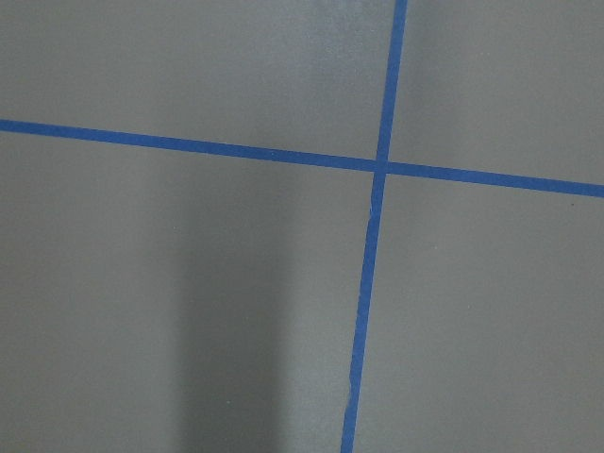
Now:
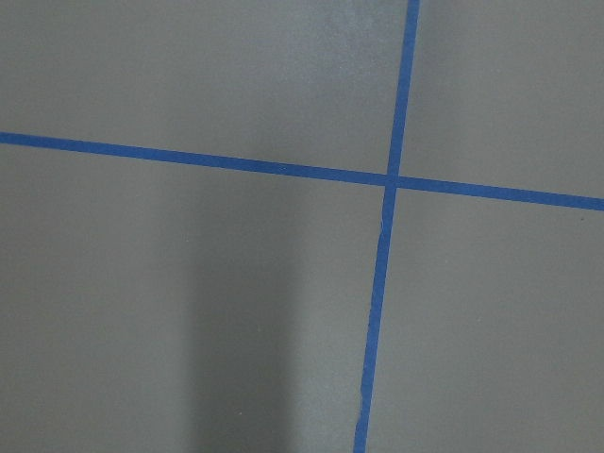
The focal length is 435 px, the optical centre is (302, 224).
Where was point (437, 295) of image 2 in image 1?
[427, 282]
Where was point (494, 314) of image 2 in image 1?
[484, 301]
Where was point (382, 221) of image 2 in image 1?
[371, 207]
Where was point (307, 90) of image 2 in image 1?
[295, 74]
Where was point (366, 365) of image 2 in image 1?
[355, 353]
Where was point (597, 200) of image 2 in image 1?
[589, 186]
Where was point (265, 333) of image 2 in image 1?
[253, 321]
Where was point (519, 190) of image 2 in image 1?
[510, 175]
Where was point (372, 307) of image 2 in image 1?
[361, 294]
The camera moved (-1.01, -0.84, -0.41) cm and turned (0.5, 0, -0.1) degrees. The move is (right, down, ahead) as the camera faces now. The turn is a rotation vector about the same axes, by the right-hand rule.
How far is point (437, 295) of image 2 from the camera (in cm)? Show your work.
In image 1: (427, 282)
Lens distortion: small
Corrected for the turn = (427, 282) rotated by (-0.5, 0, 0.1) degrees = (427, 286)
Parallax in x = 427 - 437 = -10 px
Pixels from centre = 427 - 302 = 125 px
Depth = (focal length * move right - pixels from centre * move ahead) / parallax = (435 * (-1.01) - 125 * (-0.41)) / (-10) = (-439.35 - (-51.25)) / (-10) = -388.1 / (-10) = 38.8 cm
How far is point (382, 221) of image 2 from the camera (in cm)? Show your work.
In image 1: (371, 207)
Lens distortion: small
Corrected for the turn = (371, 207) rotated by (-0.5, 0, 0.1) degrees = (371, 211)
Parallax in x = 371 - 382 = -11 px
Pixels from centre = 371 - 302 = 69 px
Depth = (focal length * move right - pixels from centre * move ahead) / parallax = (435 * (-1.01) - 69 * (-0.41)) / (-11) = (-439.35 - (-28.29)) / (-11) = -411.06 / (-11) = 37.4 cm
